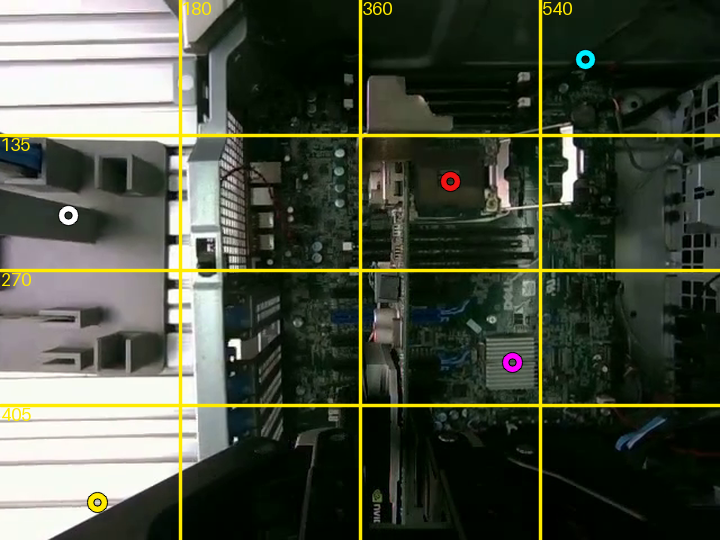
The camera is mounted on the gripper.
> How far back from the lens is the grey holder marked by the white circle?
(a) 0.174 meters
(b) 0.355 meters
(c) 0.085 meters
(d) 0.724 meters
b
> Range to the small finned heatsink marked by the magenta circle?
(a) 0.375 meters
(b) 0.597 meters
a
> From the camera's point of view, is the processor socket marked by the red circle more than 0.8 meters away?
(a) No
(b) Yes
a
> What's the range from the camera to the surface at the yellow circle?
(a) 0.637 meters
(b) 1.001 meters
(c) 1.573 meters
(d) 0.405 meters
d
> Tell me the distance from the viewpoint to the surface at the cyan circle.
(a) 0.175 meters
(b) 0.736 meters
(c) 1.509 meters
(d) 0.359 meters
d
